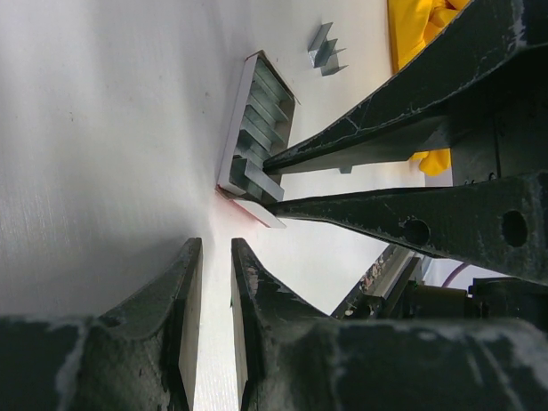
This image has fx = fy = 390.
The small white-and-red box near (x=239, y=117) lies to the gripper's right.
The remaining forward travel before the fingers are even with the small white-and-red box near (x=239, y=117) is 2.2 inches.
